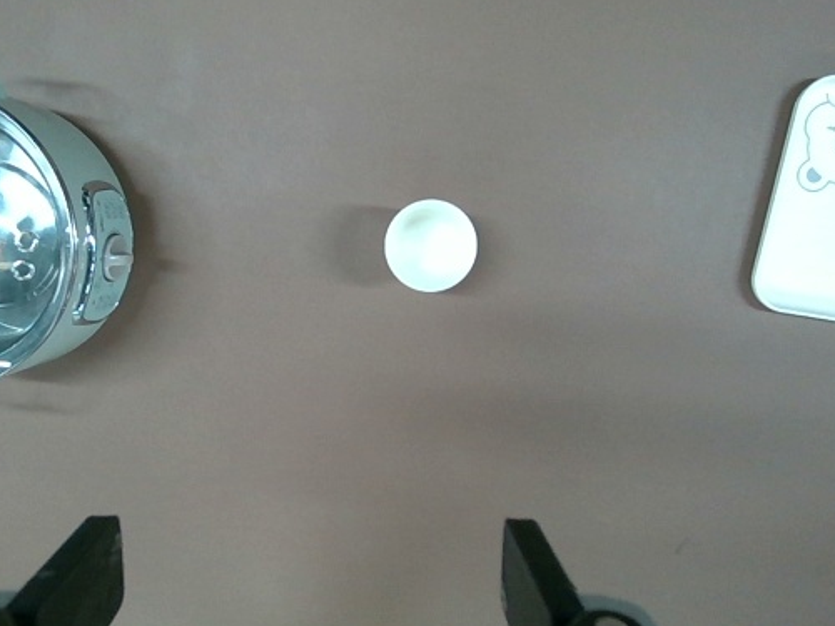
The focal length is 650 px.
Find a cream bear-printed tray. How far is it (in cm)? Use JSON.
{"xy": [824, 221], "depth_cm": 60.3}
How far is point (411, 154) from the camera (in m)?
0.61
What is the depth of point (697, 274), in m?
0.62
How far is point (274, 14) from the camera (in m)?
0.60
